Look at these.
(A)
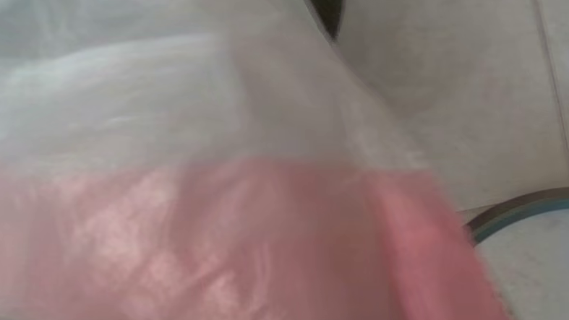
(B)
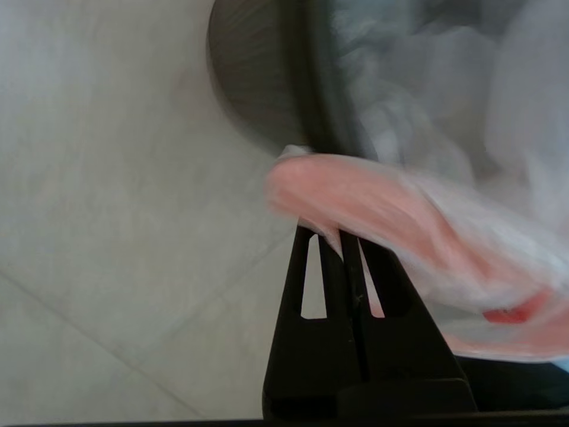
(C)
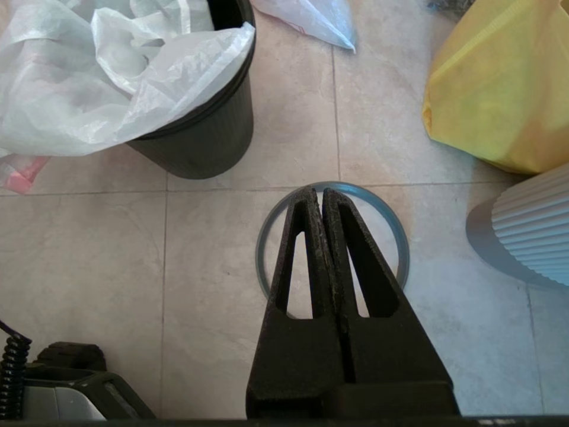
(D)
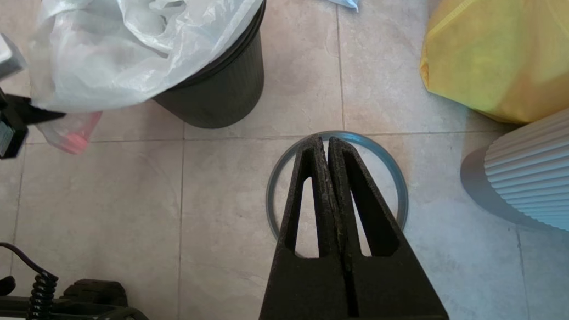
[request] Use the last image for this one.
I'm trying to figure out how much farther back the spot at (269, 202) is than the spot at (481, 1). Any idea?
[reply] 13.7 cm.
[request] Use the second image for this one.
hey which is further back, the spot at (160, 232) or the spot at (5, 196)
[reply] The spot at (160, 232).
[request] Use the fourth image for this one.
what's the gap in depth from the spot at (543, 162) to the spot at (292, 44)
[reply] 26.4 cm.
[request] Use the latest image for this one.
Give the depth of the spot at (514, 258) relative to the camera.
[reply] 59.9 cm.
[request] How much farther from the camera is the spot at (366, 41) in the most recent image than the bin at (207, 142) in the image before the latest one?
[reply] 19.0 cm.
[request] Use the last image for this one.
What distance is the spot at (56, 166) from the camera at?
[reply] 66.7 cm.
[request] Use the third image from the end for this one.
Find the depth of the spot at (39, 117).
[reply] 31.9 cm.
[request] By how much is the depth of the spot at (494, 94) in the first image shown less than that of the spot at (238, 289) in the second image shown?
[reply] 12.2 cm.
